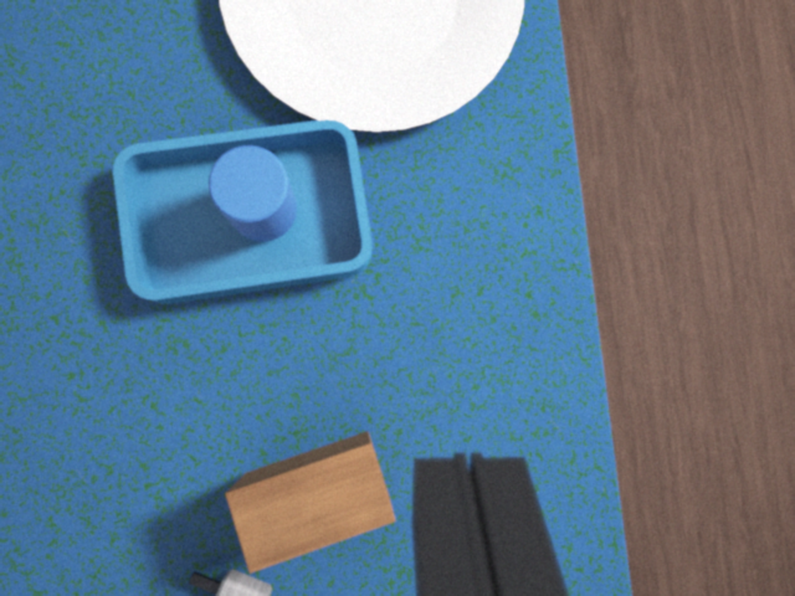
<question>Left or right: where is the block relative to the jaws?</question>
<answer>From what I can see, left.</answer>
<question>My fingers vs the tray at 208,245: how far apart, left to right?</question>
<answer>Approximately 0.123 metres to the left.</answer>
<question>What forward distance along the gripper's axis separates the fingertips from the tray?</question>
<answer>0.320 metres or so.</answer>
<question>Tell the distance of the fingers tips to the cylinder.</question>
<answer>Looks like 0.291 metres.</answer>
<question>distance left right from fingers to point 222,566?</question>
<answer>Around 0.112 metres to the left.</answer>
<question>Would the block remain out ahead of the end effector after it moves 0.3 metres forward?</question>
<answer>no</answer>
